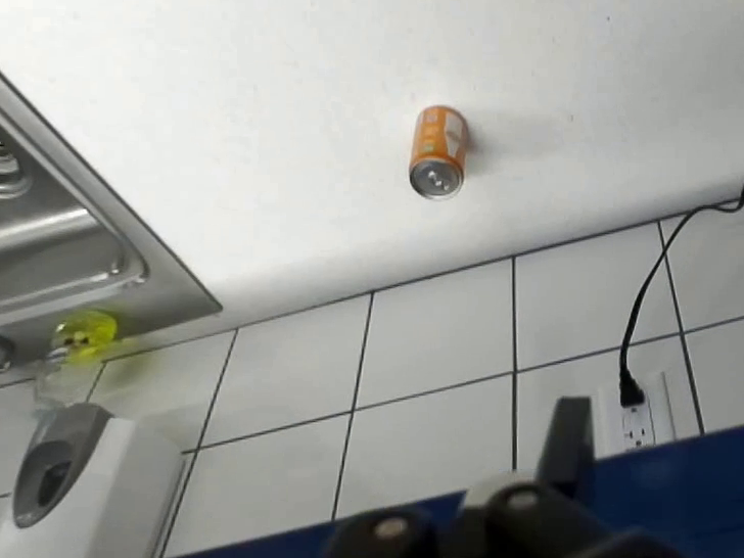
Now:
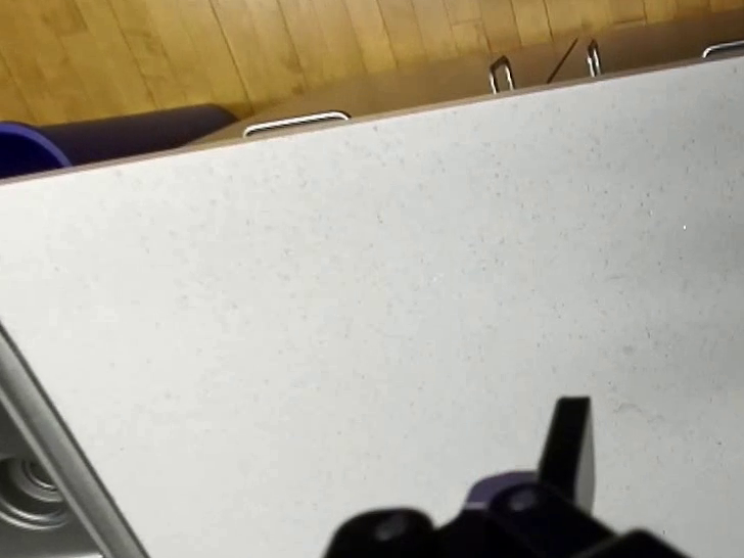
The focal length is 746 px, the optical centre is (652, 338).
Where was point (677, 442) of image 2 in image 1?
[569, 20]
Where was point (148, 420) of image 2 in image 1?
[65, 46]
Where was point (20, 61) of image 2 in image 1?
out of view
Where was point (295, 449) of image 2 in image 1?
[215, 64]
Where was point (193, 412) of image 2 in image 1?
[106, 33]
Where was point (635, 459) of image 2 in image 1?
[533, 43]
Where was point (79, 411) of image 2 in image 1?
out of view
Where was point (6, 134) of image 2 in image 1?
out of view
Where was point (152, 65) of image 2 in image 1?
out of view
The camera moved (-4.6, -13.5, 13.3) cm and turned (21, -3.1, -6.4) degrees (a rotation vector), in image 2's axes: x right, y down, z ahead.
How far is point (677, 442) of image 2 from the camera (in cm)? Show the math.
Same point in image 1: (569, 20)
Lens distortion: small
With the camera's turn undone = (569, 20) rotated by (-21, 3.1, 6.4) degrees = (633, 307)
Shift in y = 307 - 442 = -135 px
Pixels from centre = 307 - 338 = -31 px
Depth = (focal length · move down - pixels from centre · move ahead) / shift = (746 · (-13.5) - (-31) · 13.3) / (-135) = (-10071 - (-412.3)) / (-135) = -9658.7 / (-135) = 71.5 cm
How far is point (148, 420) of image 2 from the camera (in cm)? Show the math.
Same point in image 1: (65, 46)
Lens distortion: small
With the camera's turn undone = (65, 46) rotated by (-21, 3.1, 6.4) degrees = (188, 285)
Shift in y = 285 - 420 = -135 px
Pixels from centre = 285 - 338 = -53 px
Depth = (focal length · move down - pixels from centre · move ahead) / shift = (746 · (-13.5) - (-53) · 13.3) / (-135) = (-10071 - (-704.9)) / (-135) = -9366.1 / (-135) = 69.4 cm
